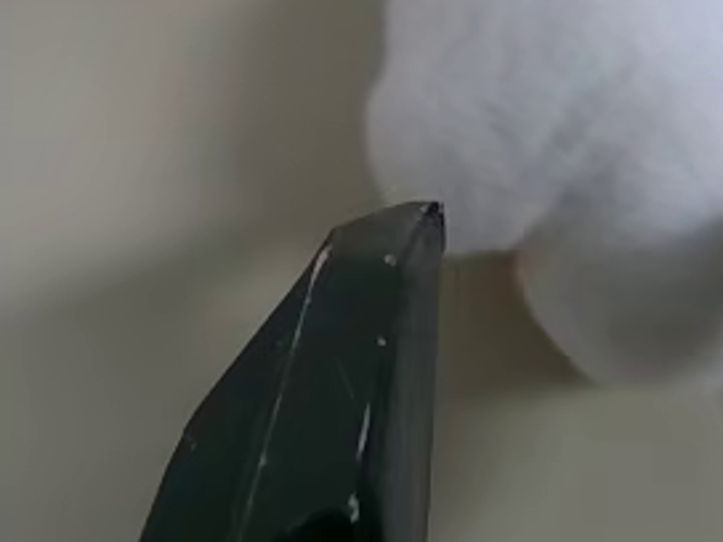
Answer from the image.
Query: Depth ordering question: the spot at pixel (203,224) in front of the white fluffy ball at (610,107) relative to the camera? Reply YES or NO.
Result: NO
